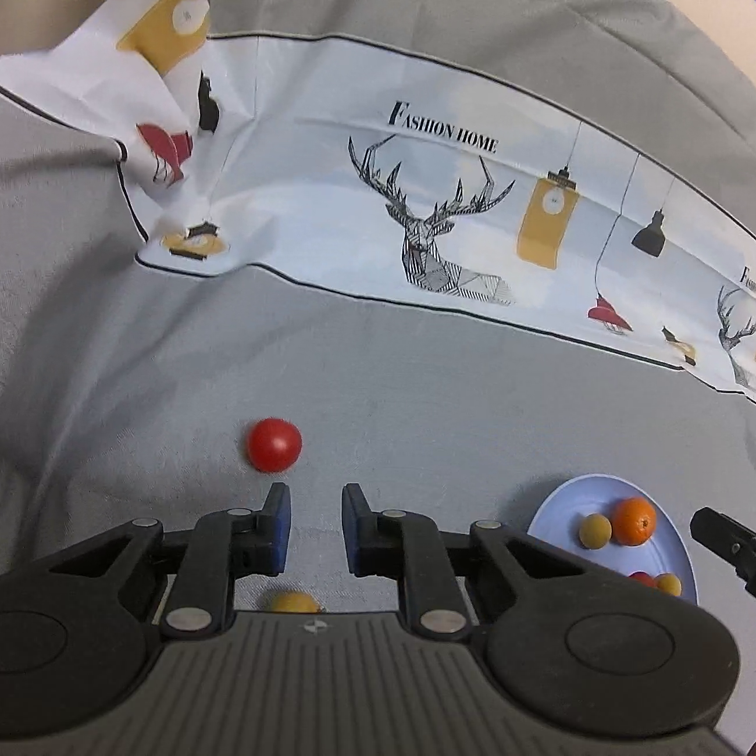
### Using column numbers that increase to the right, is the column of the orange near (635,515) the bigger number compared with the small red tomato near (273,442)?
Yes.

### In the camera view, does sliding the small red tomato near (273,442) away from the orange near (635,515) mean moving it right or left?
Left.

